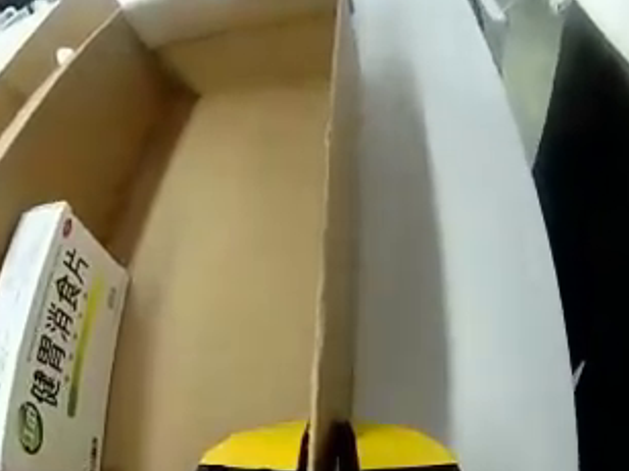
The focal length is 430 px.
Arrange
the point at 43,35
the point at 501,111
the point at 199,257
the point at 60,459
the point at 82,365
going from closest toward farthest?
the point at 60,459 → the point at 82,365 → the point at 199,257 → the point at 501,111 → the point at 43,35

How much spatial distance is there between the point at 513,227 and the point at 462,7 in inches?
9.65

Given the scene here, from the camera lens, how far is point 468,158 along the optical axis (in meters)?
0.231

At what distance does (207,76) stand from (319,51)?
0.275 ft

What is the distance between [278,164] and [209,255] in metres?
0.068

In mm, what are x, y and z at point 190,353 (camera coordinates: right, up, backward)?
(-57, -54, -188)

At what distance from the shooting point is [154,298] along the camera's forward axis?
0.210 m

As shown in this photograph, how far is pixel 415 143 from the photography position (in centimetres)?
24.4

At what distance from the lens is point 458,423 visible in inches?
6.06

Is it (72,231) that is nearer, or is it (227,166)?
(72,231)

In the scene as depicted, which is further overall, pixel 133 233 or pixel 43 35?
pixel 43 35

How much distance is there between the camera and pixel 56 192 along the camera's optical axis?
0.197 meters

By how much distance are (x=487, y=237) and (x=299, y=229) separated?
0.306 ft

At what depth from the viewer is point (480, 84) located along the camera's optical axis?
266mm

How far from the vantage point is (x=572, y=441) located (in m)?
0.137

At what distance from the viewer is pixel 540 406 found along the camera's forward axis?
14.9 cm

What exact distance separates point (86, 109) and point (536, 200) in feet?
0.836

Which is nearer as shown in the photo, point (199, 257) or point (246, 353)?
point (246, 353)

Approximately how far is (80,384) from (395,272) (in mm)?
152

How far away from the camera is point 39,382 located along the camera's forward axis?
0.446 ft

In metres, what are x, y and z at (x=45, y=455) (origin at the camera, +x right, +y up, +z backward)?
(-0.103, -0.084, -0.127)

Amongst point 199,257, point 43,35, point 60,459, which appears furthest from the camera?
point 43,35

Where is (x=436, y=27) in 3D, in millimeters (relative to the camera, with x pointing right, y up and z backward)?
(99, 172, -318)
